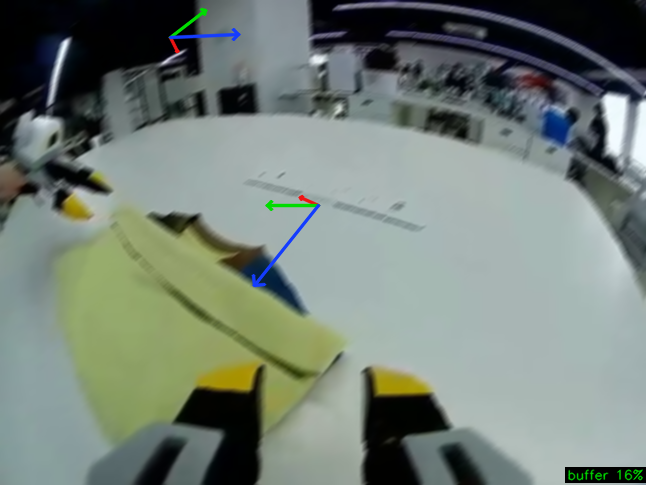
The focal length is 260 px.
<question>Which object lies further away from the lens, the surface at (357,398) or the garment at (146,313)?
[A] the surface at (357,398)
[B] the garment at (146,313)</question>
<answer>B</answer>
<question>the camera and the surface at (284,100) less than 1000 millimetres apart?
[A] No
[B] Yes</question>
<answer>A</answer>
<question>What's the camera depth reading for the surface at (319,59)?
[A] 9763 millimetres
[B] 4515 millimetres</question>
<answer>B</answer>
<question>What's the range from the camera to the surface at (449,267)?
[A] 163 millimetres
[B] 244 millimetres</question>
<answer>B</answer>
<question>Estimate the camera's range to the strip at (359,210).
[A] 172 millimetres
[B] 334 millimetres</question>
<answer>B</answer>
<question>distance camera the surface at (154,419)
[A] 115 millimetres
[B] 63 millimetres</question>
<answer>A</answer>
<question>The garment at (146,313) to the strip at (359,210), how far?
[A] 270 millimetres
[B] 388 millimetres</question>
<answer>A</answer>
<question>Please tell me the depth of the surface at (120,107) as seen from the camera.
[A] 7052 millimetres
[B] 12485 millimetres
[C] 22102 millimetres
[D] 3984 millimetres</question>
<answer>D</answer>
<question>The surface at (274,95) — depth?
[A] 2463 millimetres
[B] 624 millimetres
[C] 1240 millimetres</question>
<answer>A</answer>
